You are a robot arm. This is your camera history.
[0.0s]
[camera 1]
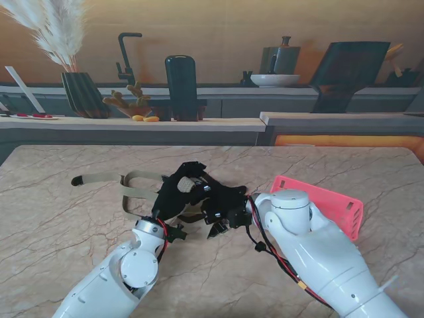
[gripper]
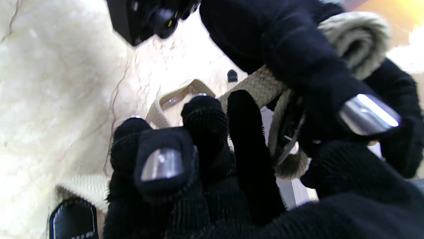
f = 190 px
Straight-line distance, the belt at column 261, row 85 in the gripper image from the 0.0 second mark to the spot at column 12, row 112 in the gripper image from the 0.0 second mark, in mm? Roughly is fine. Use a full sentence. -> Going straight from the belt at column 261, row 85 in the gripper image from the 0.0 second mark to the spot at column 12, row 112 in the gripper image from the 0.0 second mark covers 195 mm.
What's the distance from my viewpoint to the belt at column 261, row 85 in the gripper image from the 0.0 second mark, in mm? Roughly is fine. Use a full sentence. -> From where the picture was taken, the belt at column 261, row 85 in the gripper image from the 0.0 second mark is about 107 mm away.
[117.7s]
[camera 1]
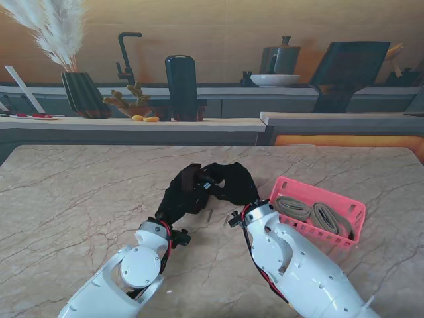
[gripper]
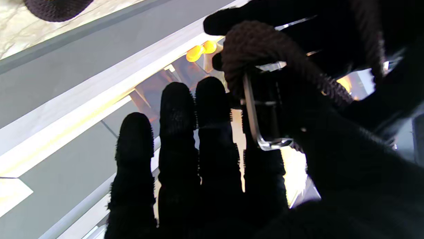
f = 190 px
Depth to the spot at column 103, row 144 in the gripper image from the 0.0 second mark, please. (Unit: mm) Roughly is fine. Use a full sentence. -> The estimated depth of the spot at column 103, row 144 in the gripper image from the 0.0 second mark from the camera is 205 mm.
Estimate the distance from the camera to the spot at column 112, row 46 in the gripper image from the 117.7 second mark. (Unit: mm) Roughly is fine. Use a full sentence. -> Relative to the camera, the spot at column 112, row 46 in the gripper image from the 117.7 second mark sits at a depth of 364 mm.
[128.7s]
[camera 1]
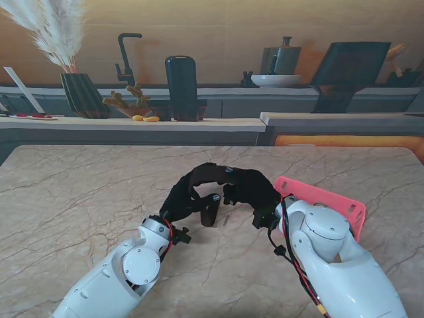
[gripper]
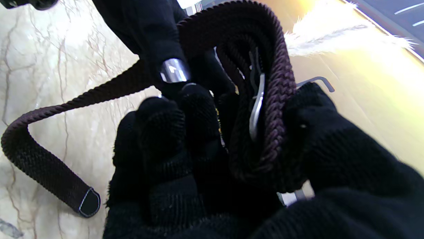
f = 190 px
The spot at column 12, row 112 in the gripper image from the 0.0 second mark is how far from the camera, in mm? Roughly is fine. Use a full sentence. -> The distance from the camera to the spot at column 12, row 112 in the gripper image from the 0.0 second mark is 153 mm.
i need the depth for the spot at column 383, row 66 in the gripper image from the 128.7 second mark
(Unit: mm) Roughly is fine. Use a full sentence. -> The depth at the spot at column 383, row 66 in the gripper image from the 128.7 second mark is 445 mm.
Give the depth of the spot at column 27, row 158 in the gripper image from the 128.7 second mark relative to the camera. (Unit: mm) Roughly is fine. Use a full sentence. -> The depth at the spot at column 27, row 158 in the gripper image from the 128.7 second mark is 186 mm.
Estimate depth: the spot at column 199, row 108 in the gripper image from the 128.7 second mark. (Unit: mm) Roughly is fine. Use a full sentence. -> The estimated depth of the spot at column 199, row 108 in the gripper image from the 128.7 second mark from the camera is 94 mm.
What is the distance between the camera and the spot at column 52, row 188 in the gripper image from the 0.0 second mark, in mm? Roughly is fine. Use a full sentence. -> The picture puts the spot at column 52, row 188 in the gripper image from the 0.0 second mark at a depth of 155 mm.
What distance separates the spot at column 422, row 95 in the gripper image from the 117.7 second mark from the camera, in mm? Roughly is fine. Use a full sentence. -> Seen from the camera, the spot at column 422, row 95 in the gripper image from the 117.7 second mark lies at a depth of 64 mm.
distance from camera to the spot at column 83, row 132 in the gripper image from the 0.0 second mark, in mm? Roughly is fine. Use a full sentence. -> The spot at column 83, row 132 in the gripper image from the 0.0 second mark sits 192 mm from the camera.
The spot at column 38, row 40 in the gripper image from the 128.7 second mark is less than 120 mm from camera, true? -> No.
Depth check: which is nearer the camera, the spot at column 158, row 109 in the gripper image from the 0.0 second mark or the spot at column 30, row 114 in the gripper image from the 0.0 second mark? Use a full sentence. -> Comparing the spot at column 158, row 109 in the gripper image from the 0.0 second mark with the spot at column 30, row 114 in the gripper image from the 0.0 second mark, the nearer to the camera is the spot at column 30, row 114 in the gripper image from the 0.0 second mark.
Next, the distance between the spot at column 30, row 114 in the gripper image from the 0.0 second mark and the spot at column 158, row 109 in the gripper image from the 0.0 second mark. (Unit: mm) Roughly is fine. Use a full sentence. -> The distance from the spot at column 30, row 114 in the gripper image from the 0.0 second mark to the spot at column 158, row 109 in the gripper image from the 0.0 second mark is 114 mm.
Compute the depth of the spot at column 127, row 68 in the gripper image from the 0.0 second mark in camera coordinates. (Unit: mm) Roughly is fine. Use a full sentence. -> The camera is separated from the spot at column 127, row 68 in the gripper image from the 0.0 second mark by 275 mm.
